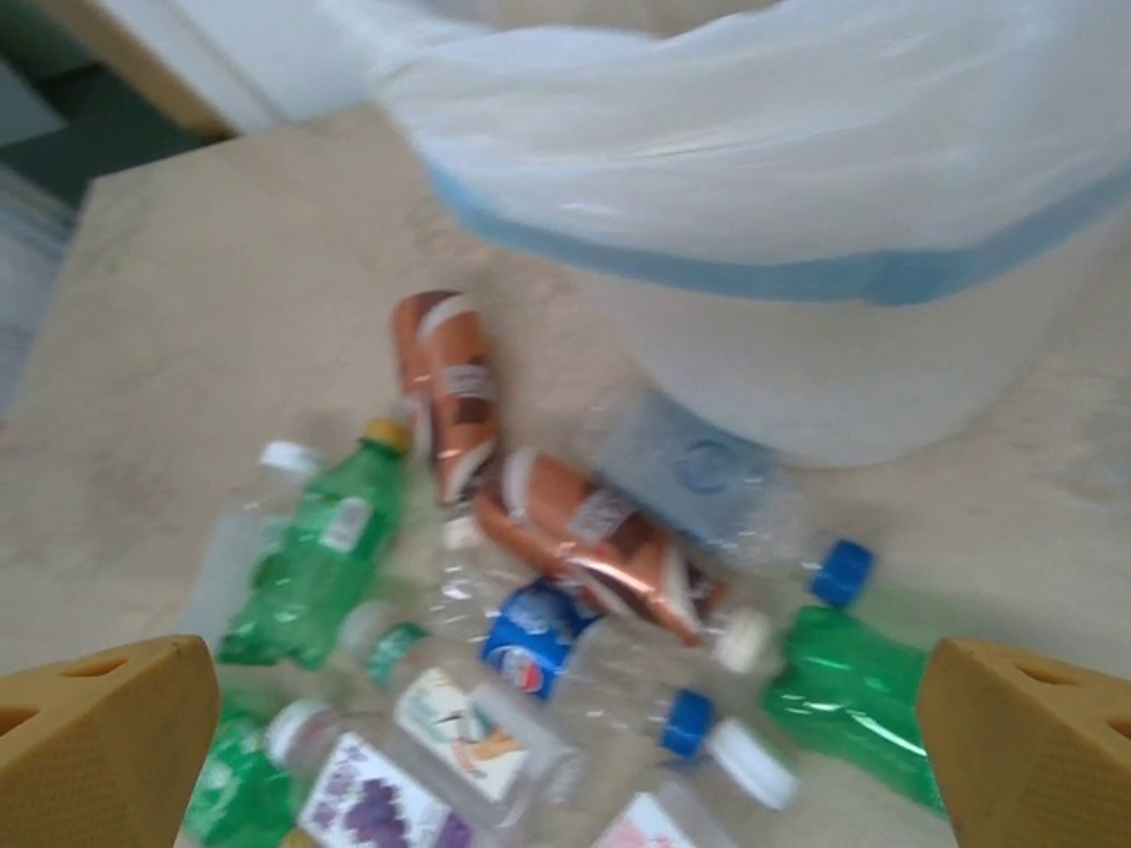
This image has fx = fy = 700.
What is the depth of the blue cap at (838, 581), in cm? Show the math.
Real size: about 3.1 cm
Opposite edges: (827, 603), (858, 544)
Size in the image = sqrt((858 - 827)^2 + (603 - 544)^2) = 67 px
Distance from the camera = focal length * real size / size in the image = 700 * 3.1 / 67 = 32.4 cm
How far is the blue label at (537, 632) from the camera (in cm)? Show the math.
Real size: about 5.1 cm
Opposite edges: (508, 680), (563, 591)
Size in the image = sqrt((563 - 508)^2 + (680 - 591)^2) = 105 px
Distance from the camera = focal length * real size / size in the image = 700 * 5.1 / 105 = 34.0 cm
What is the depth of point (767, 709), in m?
0.305
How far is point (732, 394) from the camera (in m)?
0.284
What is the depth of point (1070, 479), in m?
0.330
